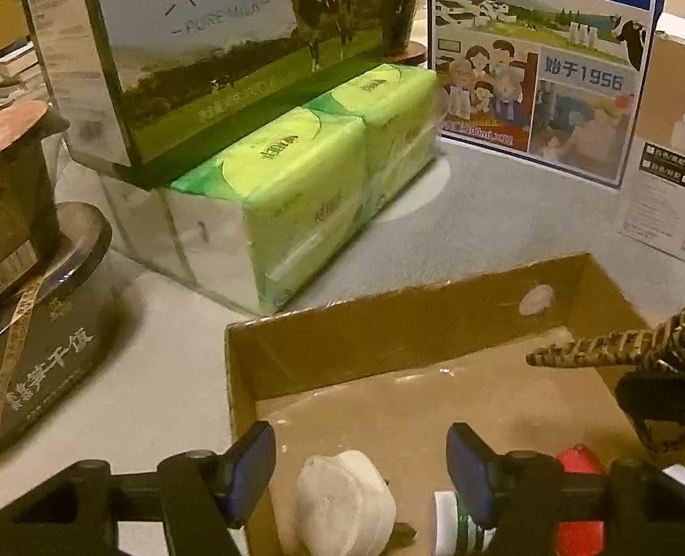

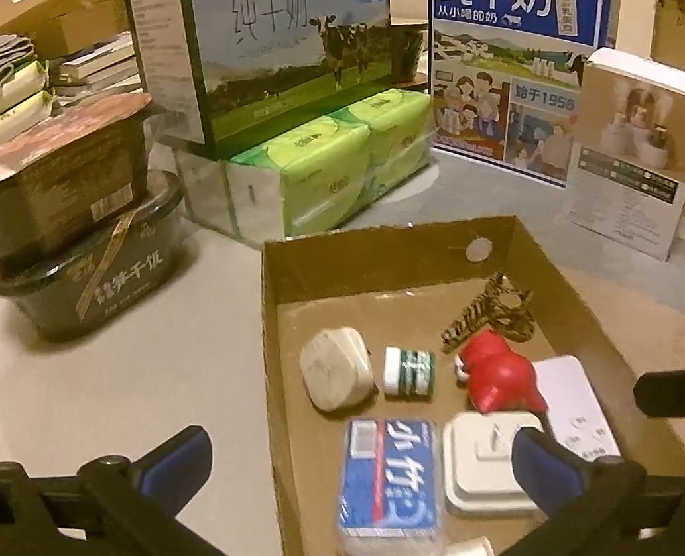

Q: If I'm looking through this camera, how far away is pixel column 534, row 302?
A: 37.9 centimeters
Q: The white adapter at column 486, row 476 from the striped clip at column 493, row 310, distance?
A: 16.7 centimeters
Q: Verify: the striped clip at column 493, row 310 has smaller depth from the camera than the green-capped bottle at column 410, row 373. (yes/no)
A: no
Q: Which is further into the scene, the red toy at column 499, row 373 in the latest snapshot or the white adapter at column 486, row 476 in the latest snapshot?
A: the red toy
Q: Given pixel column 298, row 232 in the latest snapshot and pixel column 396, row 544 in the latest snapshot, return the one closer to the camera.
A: pixel column 396, row 544 in the latest snapshot
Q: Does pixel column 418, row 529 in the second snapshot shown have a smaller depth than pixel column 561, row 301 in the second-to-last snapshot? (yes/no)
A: yes
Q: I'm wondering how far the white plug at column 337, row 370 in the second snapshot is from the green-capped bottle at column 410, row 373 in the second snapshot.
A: 4.8 centimeters
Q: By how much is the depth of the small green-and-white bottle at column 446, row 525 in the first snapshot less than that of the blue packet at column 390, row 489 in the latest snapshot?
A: 4.7 centimeters
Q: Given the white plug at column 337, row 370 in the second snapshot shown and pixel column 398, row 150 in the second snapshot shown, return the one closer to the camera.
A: the white plug at column 337, row 370 in the second snapshot shown
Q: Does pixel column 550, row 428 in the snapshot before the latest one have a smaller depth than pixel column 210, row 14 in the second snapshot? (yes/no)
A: yes
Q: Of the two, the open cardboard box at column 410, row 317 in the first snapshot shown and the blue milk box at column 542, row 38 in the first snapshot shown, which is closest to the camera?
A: the open cardboard box
